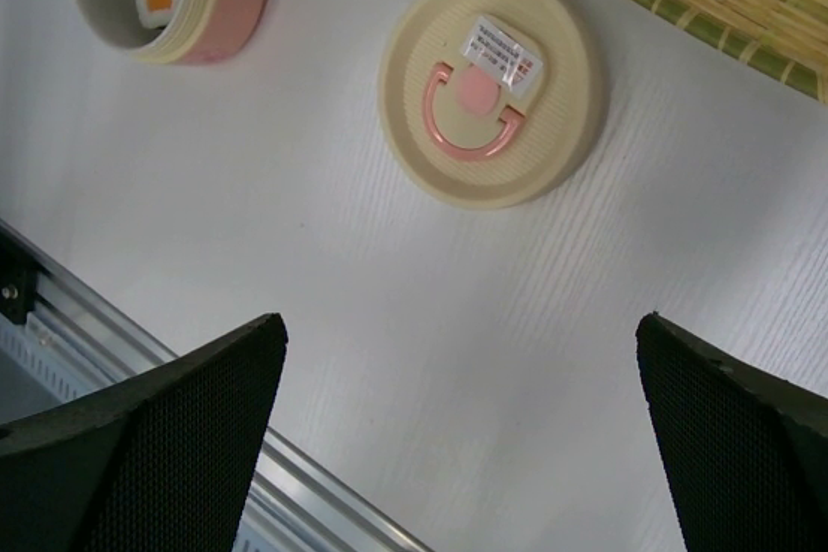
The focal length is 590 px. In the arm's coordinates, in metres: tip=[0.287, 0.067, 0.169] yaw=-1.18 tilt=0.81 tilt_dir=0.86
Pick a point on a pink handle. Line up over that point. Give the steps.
Pink handle: pixel (510, 117)
Going straight down, the gripper lands at: (598, 238)
Offset right in the image ≈ -0.041 m
Offset up in the image ≈ 0.058 m
Image right, in the arm's axes = (cos(yaw), sin(yaw)) = (cos(-1.18), sin(-1.18)) = (0.381, -0.925)
Image up, in the arm's axes = (-sin(yaw), cos(yaw)) = (0.925, 0.381)
Move = offset right × image right + offset up × image up = -0.041 × (0.381, -0.925) + 0.058 × (0.925, 0.381) = (0.038, 0.060) m
Target = tip + move = (0.287, 0.067) + (0.038, 0.060) = (0.325, 0.127) m
Distance to move = √(0.038² + 0.060²) = 0.071 m
Lined up already (within 0.02 m)? 0.071 ≥ 0.02, so no
